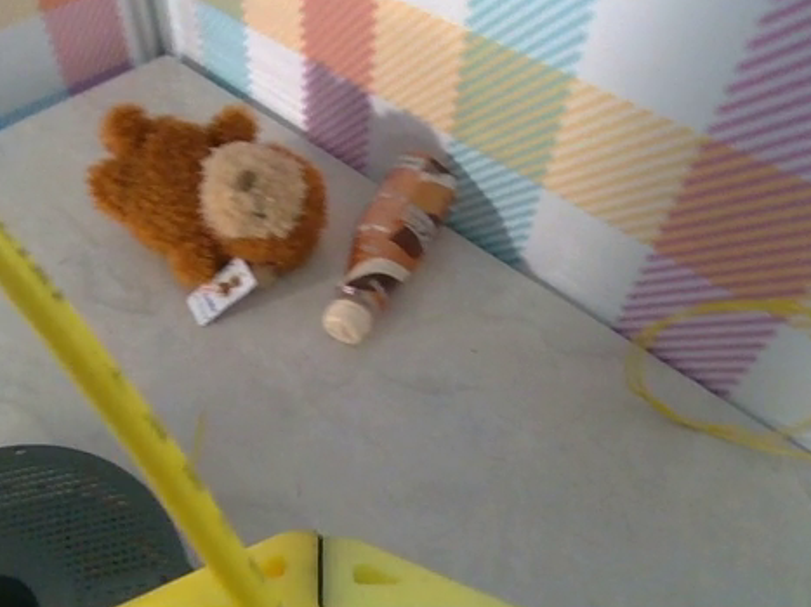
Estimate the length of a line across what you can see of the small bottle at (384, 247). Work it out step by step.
True size ≈ 5.1 cm
Edge pixels: (356, 231), (414, 266)
Size in pixels = √((414 - 356)² + (266 - 231)²) = 68 px
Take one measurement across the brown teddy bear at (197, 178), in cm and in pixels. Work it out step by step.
True size ≈ 18.1 cm
Edge pixels: (122, 106), (291, 268)
Size in pixels = √((291 - 122)² + (268 - 106)²) = 234 px
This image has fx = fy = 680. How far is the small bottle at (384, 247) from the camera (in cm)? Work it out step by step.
Depth = focal length · true size / size in pixels = 680 · 5.1 / 68 = 51.0 cm
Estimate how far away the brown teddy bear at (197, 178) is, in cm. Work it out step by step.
Depth = focal length · true size / size in pixels = 680 · 18.1 / 234 = 52.6 cm
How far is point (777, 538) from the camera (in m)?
0.398
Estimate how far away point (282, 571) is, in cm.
8.0
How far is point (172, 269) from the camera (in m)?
0.558
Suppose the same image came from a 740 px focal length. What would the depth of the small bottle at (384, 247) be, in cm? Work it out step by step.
Depth = focal length · true size / size in pixels = 740 · 5.1 / 68 = 55.5 cm
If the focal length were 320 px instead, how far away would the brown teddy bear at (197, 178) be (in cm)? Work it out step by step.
Depth = focal length · true size / size in pixels = 320 · 18.1 / 234 = 24.8 cm
